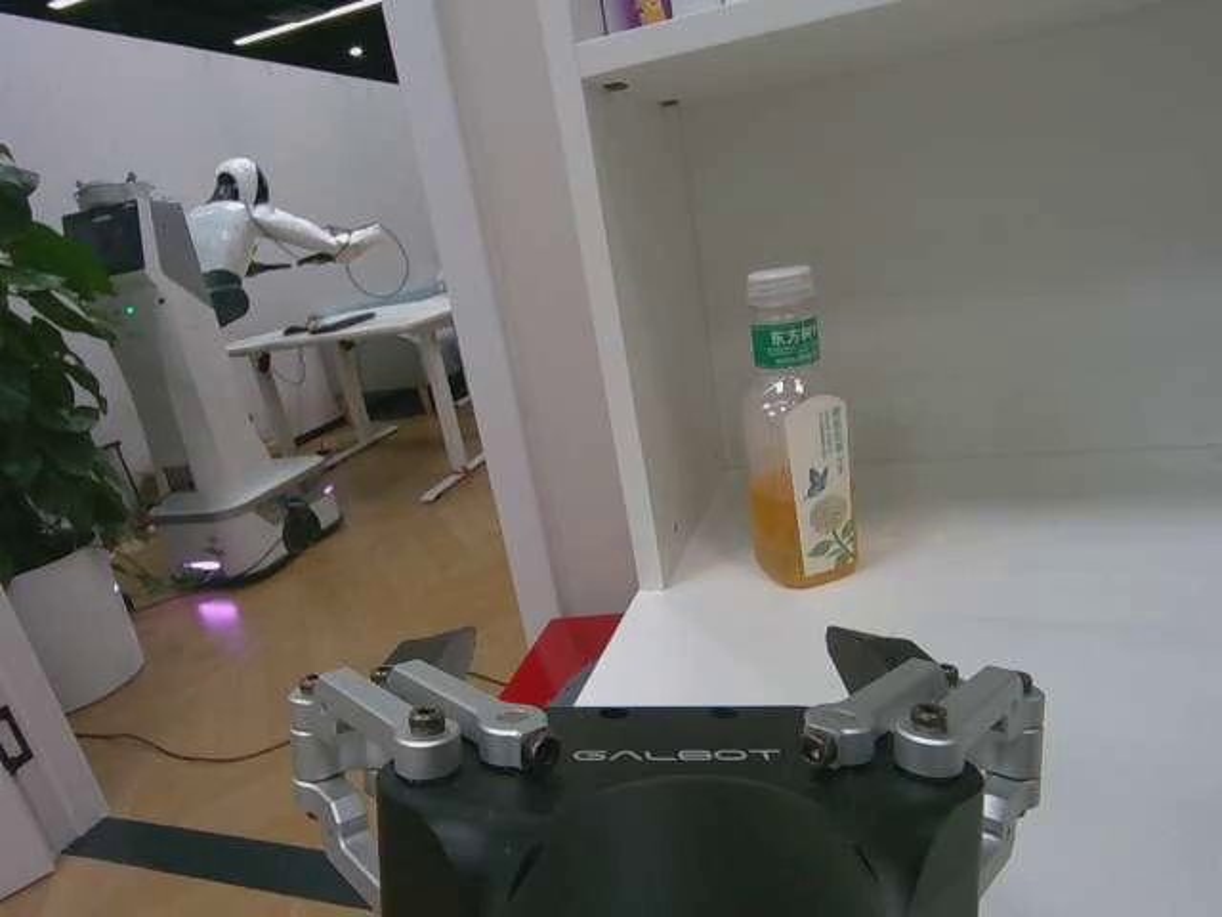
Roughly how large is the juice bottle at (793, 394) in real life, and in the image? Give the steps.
True size ≈ 20.3 cm
Edge pixels: (783, 267), (808, 585)
Apparent size = √((808 - 783)² + (585 - 267)²) = 319 px
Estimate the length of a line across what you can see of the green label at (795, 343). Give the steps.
True size ≈ 4.0 cm
Edge pixels: (753, 349), (819, 340)
Apparent size = √((819 - 753)² + (349 - 340)²) = 67 px
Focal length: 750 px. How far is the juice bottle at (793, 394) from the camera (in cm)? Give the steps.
Depth = focal length × true size / apparent size = 750 × 20.3 / 319 = 47.7 cm
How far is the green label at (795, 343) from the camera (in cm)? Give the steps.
Depth = focal length × true size / apparent size = 750 × 4.0 / 67 = 44.8 cm
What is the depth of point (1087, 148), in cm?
55.6
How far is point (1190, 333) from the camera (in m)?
0.578
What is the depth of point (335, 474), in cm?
371.4
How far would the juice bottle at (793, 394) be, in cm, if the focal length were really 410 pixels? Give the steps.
Depth = focal length × true size / apparent size = 410 × 20.3 / 319 = 26.1 cm
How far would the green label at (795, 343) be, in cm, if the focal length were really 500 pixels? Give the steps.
Depth = focal length × true size / apparent size = 500 × 4.0 / 67 = 29.9 cm
